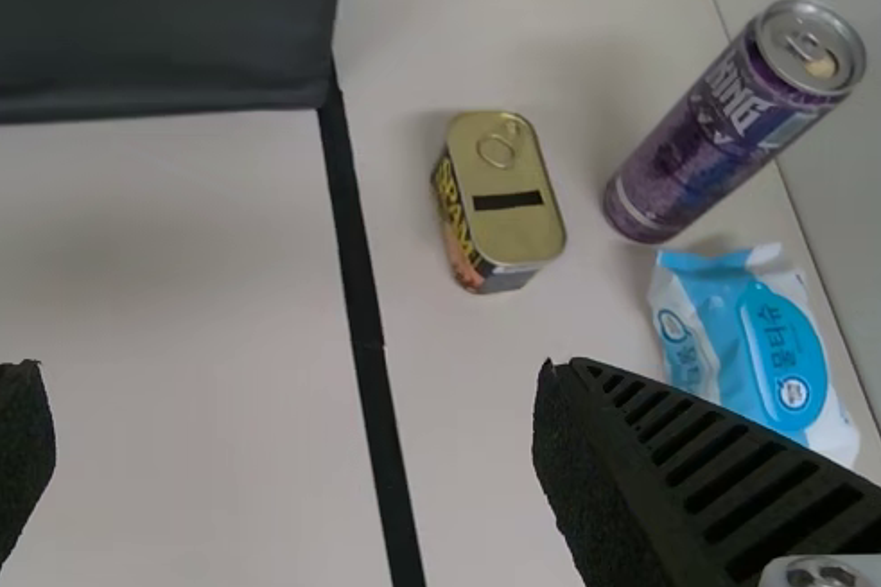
To fit around the small can at (x=795, y=61), the fingers should spread 5.4 cm.
Measured point to point, the wet wipes pack at (x=743, y=349) and the small can at (x=795, y=61) are 14.5 cm apart.
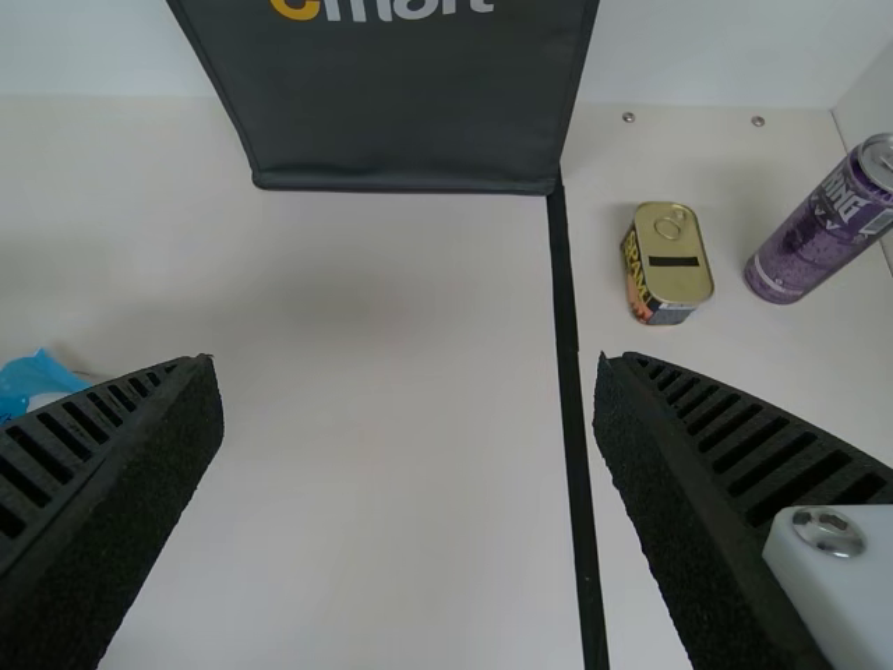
Measured point to point, the small can at (x=664, y=257) and the purple can at (x=844, y=217) are 12.7 cm apart.
